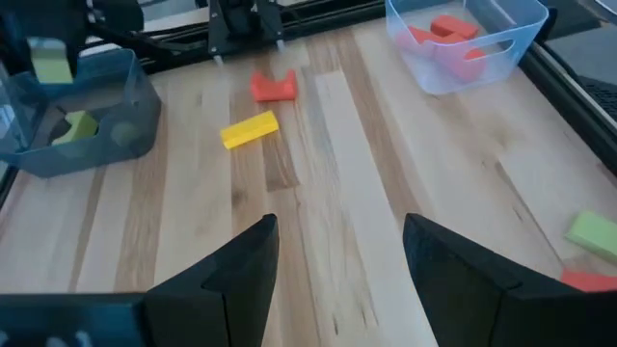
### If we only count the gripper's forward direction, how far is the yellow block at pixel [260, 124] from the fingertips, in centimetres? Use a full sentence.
The gripper's remaining advance to be level with the yellow block at pixel [260, 124] is 31.3 centimetres.

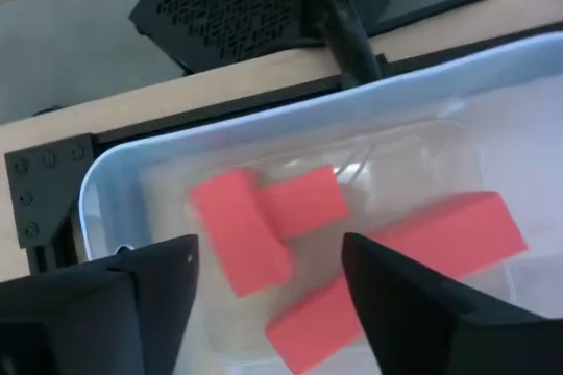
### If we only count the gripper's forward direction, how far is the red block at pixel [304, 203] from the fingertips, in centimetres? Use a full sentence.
The gripper's remaining advance to be level with the red block at pixel [304, 203] is 7.3 centimetres.

